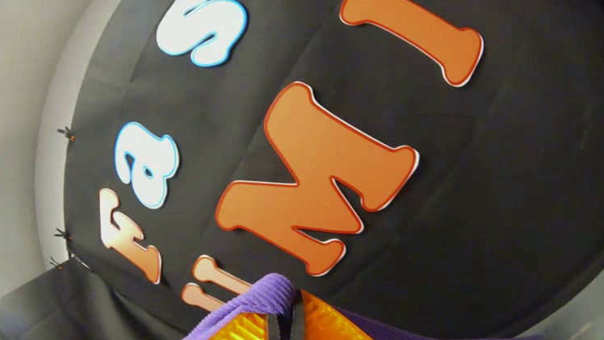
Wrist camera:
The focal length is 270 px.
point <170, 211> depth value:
0.592 m
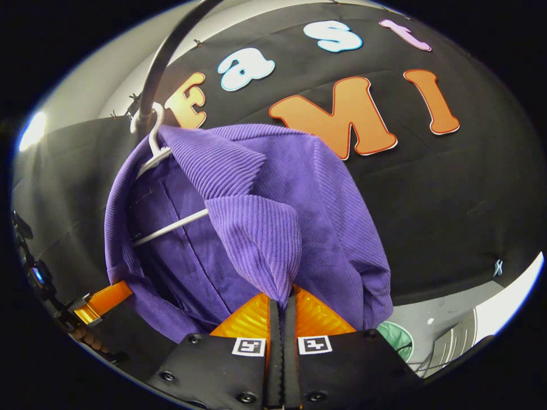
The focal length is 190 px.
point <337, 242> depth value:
0.158 m
